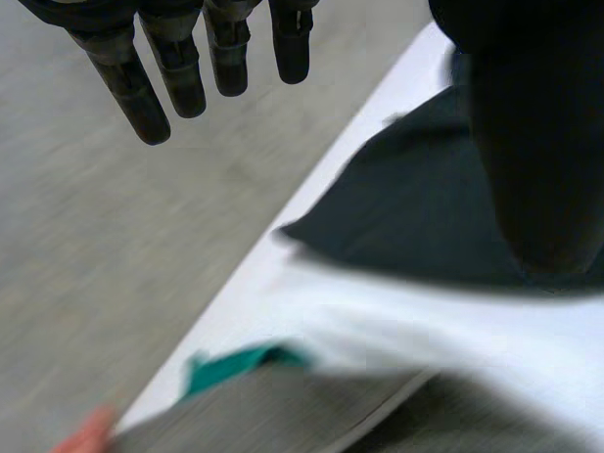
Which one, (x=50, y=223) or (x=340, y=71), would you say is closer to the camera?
(x=50, y=223)

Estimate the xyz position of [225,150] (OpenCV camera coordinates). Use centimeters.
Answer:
(-13.2, -13.2, 66.5)

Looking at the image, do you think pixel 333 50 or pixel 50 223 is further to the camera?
pixel 333 50

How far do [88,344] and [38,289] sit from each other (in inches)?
4.32

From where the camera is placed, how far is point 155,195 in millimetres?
609

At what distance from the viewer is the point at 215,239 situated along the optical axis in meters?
0.66

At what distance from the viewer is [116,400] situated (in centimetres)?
60.3

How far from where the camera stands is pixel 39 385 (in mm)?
548

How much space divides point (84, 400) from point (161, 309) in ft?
0.56

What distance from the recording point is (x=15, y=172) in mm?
516

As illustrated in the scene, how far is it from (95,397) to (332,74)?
714mm

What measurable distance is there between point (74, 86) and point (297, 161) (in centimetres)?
37.6

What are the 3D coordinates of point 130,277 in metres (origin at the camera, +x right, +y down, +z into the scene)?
(-0.267, 0.079, 0.597)

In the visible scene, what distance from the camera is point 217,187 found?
0.66m

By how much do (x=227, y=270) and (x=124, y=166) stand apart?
0.23 m

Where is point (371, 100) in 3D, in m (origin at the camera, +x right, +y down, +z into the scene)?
(0.149, -0.270, 0.821)

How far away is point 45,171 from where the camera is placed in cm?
53.4

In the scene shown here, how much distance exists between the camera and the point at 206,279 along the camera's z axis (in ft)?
2.15

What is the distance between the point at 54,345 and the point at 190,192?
0.30 m

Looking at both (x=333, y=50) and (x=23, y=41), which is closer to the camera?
(x=23, y=41)

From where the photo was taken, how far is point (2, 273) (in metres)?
0.52
